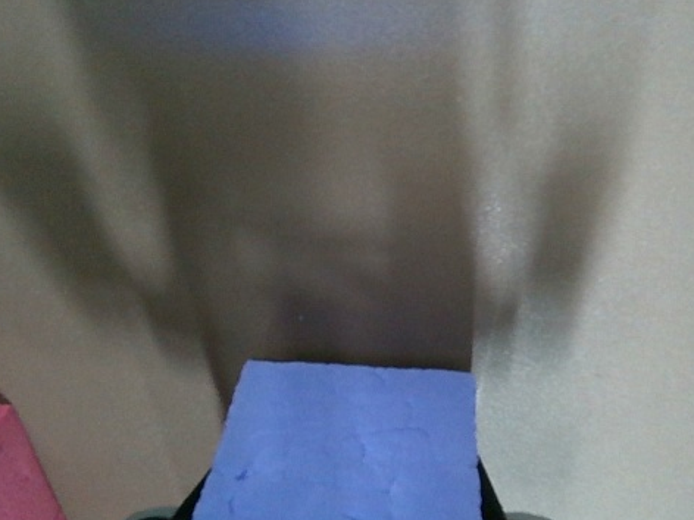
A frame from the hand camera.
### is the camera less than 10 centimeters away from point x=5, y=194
Nope.

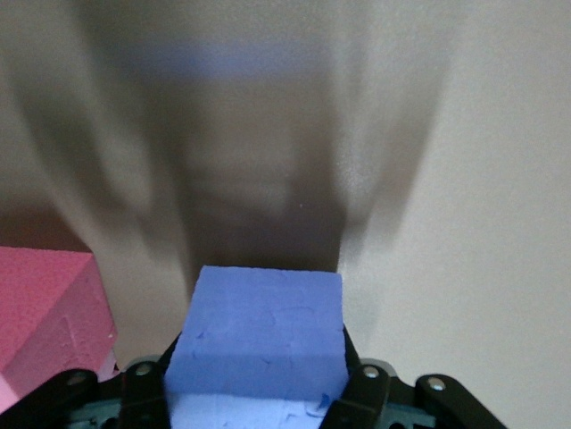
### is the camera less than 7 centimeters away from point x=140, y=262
Nope.

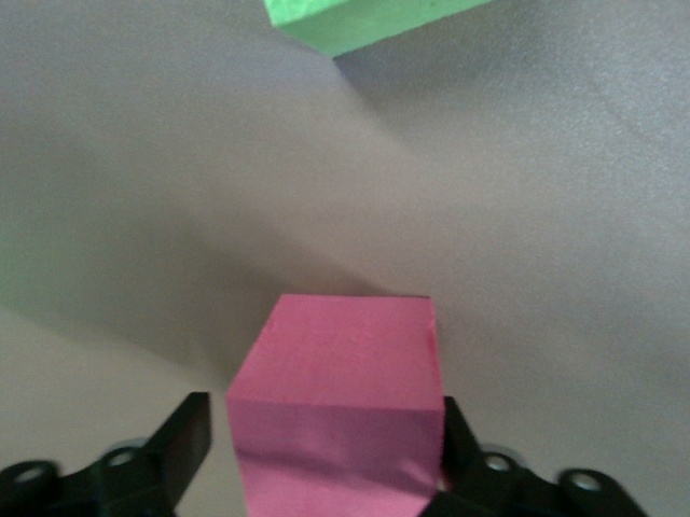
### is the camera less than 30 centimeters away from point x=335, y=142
Yep.

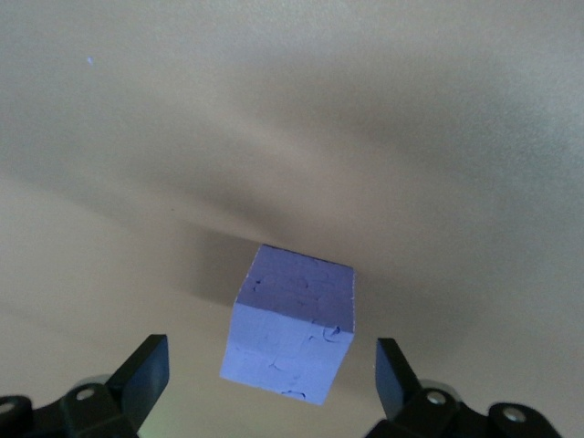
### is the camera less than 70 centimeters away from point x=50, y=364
Yep.

